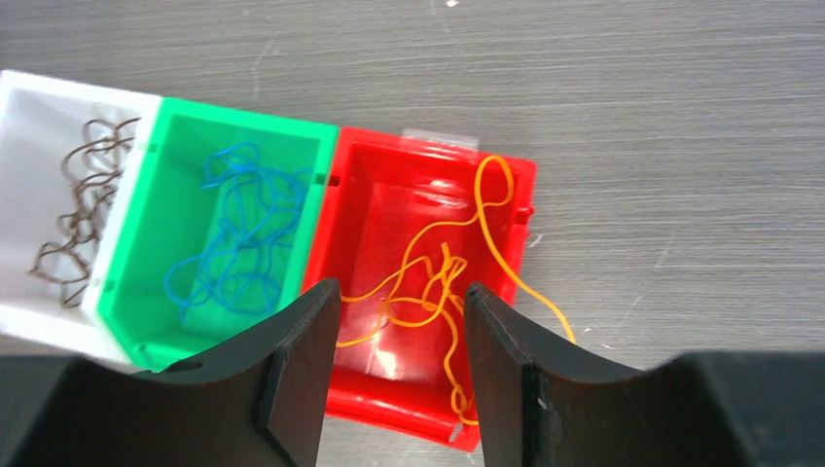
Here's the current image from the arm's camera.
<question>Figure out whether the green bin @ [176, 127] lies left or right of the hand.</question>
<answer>left</answer>
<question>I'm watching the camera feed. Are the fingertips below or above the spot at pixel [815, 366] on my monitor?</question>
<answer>above</answer>
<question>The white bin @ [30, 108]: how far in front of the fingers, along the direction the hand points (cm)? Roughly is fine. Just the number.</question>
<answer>18</answer>
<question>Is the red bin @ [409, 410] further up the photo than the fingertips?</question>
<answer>no</answer>
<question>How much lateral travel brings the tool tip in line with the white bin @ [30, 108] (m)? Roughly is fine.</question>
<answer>left 0.26</answer>
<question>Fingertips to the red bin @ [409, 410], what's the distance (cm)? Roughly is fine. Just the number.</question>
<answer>14</answer>
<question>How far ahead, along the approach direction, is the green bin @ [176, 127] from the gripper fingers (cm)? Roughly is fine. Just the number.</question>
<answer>15</answer>
